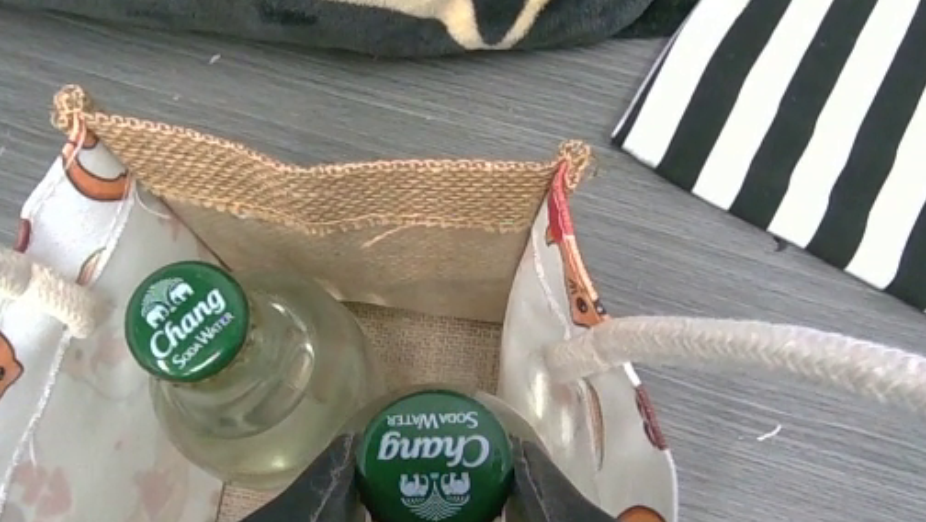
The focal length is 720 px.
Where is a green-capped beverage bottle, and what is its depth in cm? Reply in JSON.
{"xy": [261, 364], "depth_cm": 16.8}
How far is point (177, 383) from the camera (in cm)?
15.2
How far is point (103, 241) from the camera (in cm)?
19.6
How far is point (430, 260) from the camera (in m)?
0.220
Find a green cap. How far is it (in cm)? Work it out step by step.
Location: (188, 318)
Edges: (125, 321), (248, 321)
Apparent size = 248 − 125 = 123 px
Real size ≈ 2.6 cm
Depth = focal length × real size ÷ apparent size = 720 × 2.6 ÷ 123 = 15.2 cm
